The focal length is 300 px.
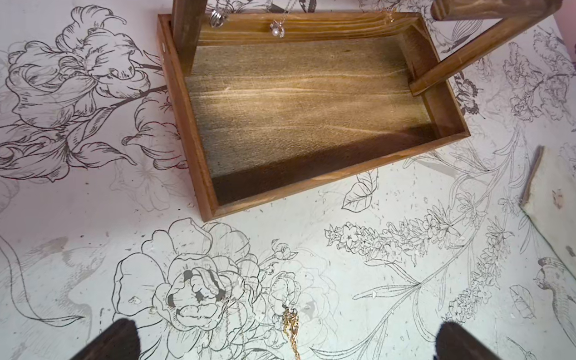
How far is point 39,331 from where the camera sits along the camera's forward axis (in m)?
0.191

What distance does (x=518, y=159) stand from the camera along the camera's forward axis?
437 millimetres

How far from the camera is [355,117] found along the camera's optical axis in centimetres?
32.6

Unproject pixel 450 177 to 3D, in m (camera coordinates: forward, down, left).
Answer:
(0.370, -0.003, -0.197)

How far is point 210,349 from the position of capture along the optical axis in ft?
0.746

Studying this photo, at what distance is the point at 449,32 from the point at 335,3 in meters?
0.199

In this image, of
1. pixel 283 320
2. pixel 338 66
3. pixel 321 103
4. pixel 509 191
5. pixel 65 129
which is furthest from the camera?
pixel 509 191

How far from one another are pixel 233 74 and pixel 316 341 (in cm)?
22.9

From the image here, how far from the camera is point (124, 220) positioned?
22.2 centimetres

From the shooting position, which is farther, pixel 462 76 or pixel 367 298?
pixel 462 76

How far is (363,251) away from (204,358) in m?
0.160

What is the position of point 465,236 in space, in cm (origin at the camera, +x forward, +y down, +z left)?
(35.8, 6.1, -20.7)

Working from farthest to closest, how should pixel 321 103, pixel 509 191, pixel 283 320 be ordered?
1. pixel 509 191
2. pixel 321 103
3. pixel 283 320

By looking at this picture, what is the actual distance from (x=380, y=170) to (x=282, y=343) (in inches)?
7.29

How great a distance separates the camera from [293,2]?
1.087ft

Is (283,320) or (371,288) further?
(371,288)

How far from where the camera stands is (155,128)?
9.61 inches

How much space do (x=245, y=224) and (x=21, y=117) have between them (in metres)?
0.173

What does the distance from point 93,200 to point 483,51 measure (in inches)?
14.29

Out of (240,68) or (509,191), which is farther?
(509,191)

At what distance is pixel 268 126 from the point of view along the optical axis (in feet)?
0.925

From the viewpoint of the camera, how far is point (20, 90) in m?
0.212

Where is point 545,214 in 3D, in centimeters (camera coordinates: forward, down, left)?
(42.1, 4.3, -35.5)
